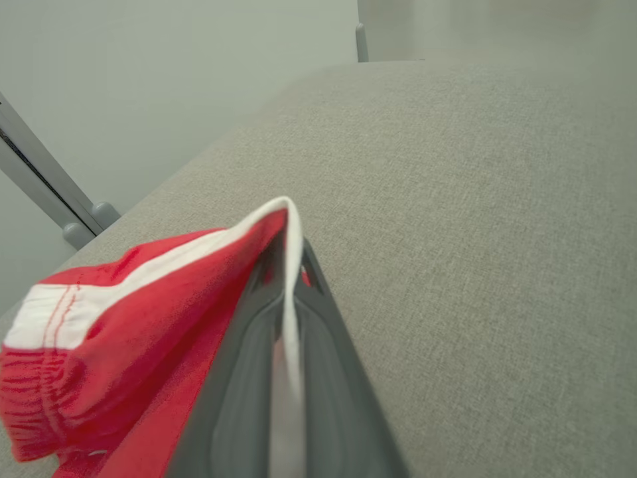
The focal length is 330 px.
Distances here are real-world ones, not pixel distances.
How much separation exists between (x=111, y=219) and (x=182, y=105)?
0.298 meters

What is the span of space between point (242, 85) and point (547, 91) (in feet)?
2.164

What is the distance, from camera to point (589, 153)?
294mm

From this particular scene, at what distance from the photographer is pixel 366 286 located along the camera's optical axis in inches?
8.86

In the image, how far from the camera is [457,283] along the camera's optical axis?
0.725ft

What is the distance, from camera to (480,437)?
0.167 meters

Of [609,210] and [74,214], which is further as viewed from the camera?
[74,214]

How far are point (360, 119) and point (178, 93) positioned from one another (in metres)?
0.498

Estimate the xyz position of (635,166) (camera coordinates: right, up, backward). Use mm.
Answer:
(257, 59, -283)

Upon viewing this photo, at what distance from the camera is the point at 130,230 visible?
1.052 ft

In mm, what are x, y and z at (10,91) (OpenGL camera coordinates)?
(-490, 237, -438)

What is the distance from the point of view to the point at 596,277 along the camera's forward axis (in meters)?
0.220

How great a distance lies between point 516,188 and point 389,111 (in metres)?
0.168

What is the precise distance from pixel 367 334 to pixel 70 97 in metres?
0.641

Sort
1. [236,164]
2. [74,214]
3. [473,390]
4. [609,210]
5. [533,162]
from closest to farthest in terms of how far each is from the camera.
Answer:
[473,390]
[609,210]
[533,162]
[236,164]
[74,214]

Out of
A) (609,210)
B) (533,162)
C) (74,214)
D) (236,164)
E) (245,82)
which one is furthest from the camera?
(245,82)

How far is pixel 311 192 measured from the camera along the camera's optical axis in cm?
29.9

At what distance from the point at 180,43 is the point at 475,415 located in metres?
0.775

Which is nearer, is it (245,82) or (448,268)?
(448,268)

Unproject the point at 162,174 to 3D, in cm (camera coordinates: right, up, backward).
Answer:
(-36.1, 15.1, -71.0)

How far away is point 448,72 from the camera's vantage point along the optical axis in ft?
1.423

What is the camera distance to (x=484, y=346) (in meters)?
0.195

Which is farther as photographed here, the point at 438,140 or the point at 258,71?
the point at 258,71
